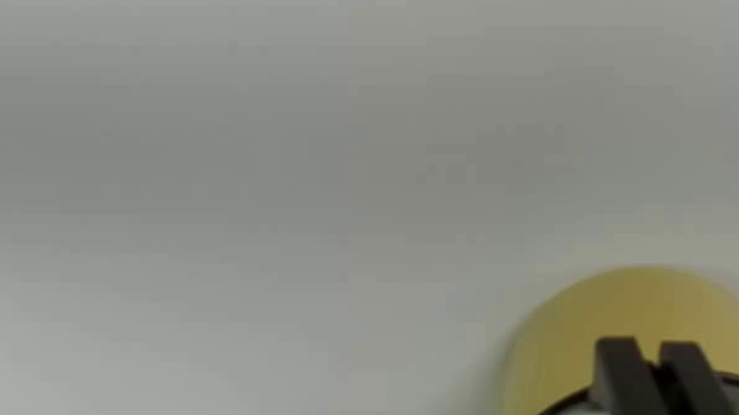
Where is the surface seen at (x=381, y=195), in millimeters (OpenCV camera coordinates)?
(4, -3, 277)

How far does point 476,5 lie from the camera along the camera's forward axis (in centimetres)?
25.6

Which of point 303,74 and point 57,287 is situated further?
point 57,287

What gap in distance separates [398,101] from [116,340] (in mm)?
124

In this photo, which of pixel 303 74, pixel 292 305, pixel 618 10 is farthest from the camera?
pixel 292 305

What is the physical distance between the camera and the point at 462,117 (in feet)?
0.873

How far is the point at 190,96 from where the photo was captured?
0.911 ft

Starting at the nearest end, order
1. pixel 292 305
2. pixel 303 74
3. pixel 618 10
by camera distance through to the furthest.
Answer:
pixel 618 10 → pixel 303 74 → pixel 292 305

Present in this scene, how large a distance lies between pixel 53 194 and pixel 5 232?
22 millimetres

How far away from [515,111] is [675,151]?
48mm

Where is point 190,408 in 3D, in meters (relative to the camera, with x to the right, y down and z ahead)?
(-0.060, 0.068, 0.313)

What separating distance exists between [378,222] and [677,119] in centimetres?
9.4

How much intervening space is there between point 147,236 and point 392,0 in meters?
0.106

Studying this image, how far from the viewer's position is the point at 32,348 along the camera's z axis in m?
0.314

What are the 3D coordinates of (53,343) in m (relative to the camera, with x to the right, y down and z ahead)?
(-0.103, 0.046, 0.312)

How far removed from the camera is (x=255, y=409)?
1.013 ft

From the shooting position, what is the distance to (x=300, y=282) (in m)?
0.291

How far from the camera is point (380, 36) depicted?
264 millimetres

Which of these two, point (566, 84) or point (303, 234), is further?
point (303, 234)

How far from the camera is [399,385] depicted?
0.297 metres

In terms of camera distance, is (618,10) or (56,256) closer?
(618,10)

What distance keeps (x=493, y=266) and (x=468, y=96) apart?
0.173 feet

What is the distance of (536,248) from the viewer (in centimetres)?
27.4
